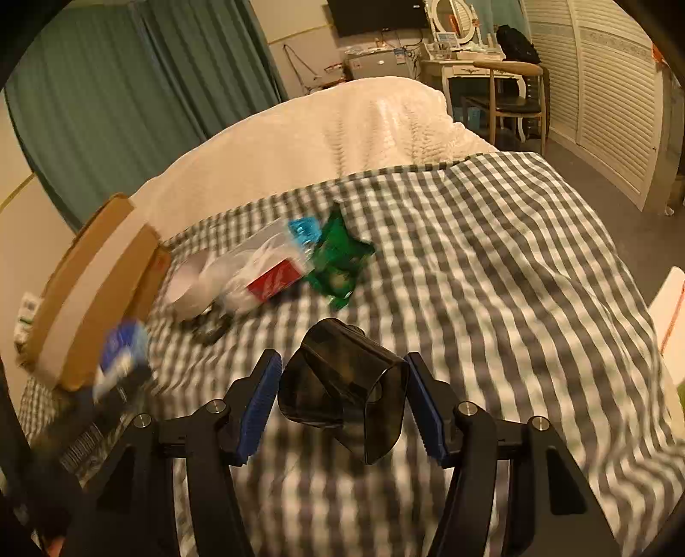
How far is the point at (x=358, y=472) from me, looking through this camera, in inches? 5.2 inches
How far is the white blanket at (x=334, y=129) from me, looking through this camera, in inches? 15.5 inches
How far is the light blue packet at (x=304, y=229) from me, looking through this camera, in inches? 11.2 inches
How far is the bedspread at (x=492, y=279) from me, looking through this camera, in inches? 7.3 inches
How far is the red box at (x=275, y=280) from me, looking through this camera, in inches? 8.8 inches
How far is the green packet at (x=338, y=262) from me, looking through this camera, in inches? 8.8 inches
